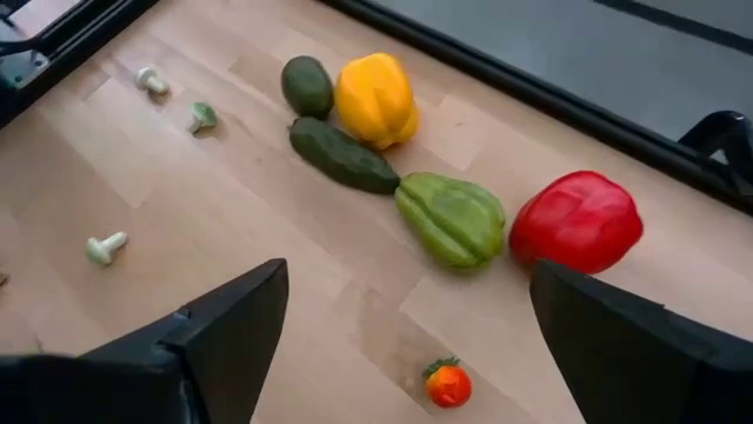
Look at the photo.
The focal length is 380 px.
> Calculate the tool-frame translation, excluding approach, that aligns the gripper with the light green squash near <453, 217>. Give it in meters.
0.050 m right / 0.053 m down
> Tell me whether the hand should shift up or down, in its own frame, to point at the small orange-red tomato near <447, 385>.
down
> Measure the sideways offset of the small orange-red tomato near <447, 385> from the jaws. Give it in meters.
0.042 m right
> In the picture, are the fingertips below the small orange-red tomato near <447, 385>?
no
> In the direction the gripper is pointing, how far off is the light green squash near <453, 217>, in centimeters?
~18.2 cm
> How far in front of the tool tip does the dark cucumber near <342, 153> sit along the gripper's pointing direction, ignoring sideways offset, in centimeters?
~26.7 cm
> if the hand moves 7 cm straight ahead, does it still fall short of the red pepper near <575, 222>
yes
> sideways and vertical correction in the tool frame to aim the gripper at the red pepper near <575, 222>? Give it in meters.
0.133 m right / 0.047 m down
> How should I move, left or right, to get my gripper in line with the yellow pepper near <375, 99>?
left
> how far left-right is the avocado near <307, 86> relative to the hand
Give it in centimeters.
8.0 cm left
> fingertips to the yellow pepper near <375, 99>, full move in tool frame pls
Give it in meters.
0.011 m left / 0.029 m up / 0.259 m forward
